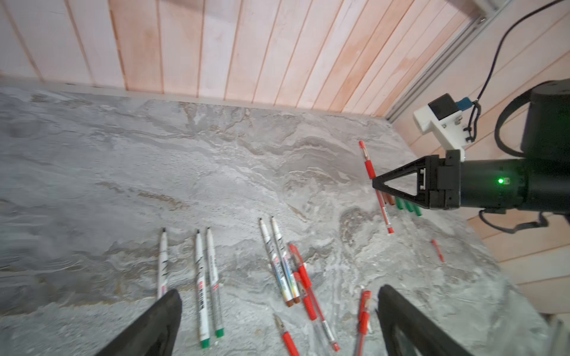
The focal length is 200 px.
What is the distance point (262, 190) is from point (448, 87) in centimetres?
73.1

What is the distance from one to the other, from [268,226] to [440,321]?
36.9cm

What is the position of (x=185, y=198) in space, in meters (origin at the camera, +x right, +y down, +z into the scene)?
(-0.148, 0.023, 0.313)

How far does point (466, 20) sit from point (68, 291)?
1.031 metres

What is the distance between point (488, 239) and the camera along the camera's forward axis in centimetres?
60.1

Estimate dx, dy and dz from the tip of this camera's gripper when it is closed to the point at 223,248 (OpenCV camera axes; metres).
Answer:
(-0.084, 0.041, 0.200)

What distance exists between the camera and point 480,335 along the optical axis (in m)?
0.398

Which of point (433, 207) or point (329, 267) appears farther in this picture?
point (329, 267)

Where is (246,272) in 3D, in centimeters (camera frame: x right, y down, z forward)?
(-4.9, 12.3, 29.0)

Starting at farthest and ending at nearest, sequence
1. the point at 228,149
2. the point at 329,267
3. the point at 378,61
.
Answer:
the point at 378,61 > the point at 228,149 > the point at 329,267

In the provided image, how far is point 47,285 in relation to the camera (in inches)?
8.18

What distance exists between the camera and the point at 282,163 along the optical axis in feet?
1.426

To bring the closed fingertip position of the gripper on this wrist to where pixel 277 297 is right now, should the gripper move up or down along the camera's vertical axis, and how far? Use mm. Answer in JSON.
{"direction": "down", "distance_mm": 105}

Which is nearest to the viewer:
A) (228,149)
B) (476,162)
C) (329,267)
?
(476,162)

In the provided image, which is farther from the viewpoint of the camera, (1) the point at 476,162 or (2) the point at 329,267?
(2) the point at 329,267

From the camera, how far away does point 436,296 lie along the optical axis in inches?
15.98

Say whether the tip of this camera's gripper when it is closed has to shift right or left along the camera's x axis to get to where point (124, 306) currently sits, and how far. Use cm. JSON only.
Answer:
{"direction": "left", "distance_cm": 17.3}

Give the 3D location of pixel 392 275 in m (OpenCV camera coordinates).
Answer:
(0.219, 0.171, 0.389)

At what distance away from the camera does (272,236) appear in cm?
33.5

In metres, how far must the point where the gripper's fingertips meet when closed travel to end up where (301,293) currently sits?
0.230

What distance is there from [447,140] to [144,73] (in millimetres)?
522

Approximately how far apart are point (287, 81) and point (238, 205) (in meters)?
0.356

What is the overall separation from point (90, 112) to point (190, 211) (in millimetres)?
230

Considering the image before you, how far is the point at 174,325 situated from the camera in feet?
0.281

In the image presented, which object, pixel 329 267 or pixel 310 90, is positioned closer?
pixel 329 267

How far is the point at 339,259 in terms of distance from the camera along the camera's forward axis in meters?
0.364

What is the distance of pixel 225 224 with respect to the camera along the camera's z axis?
0.316 m
